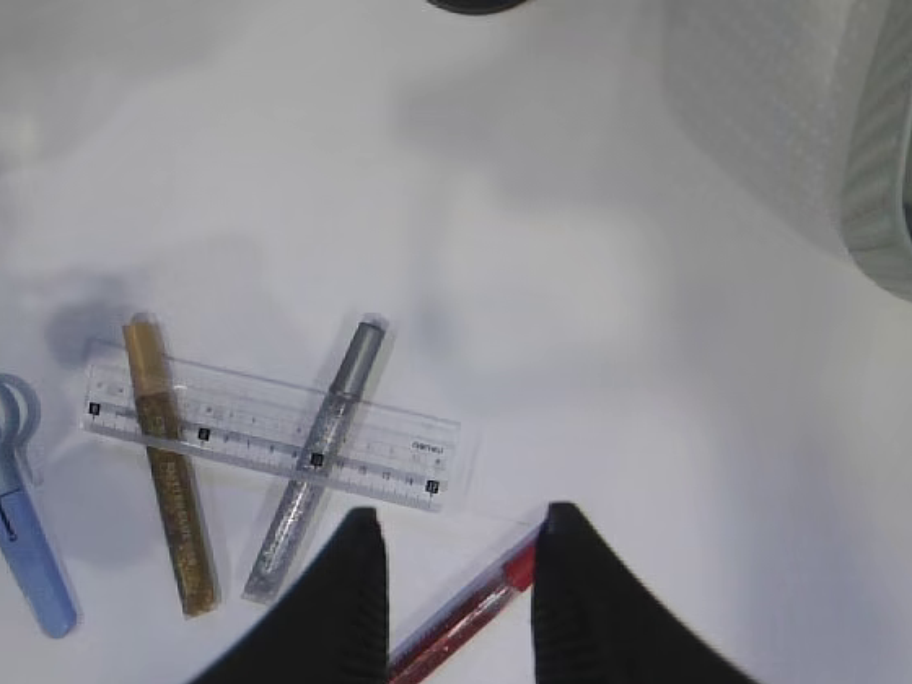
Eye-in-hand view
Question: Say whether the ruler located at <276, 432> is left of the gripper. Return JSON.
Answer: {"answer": true}

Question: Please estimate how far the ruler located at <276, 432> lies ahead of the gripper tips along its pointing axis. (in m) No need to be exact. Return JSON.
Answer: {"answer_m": 0.20}

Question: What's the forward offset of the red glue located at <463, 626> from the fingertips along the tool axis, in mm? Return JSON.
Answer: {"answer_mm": 159}

